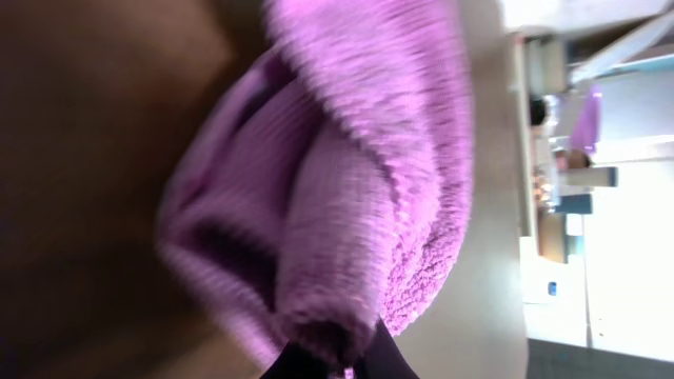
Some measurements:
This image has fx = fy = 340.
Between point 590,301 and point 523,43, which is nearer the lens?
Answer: Point 523,43
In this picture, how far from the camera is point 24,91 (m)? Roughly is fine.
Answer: Approximately 0.07m
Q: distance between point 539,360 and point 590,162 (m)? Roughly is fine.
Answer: Approximately 2.03m
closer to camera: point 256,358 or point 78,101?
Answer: Point 78,101
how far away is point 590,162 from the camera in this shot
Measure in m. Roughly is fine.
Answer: Approximately 1.61m
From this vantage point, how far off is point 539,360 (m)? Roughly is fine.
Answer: Approximately 2.82m
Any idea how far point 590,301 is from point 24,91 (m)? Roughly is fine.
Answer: Approximately 3.58m
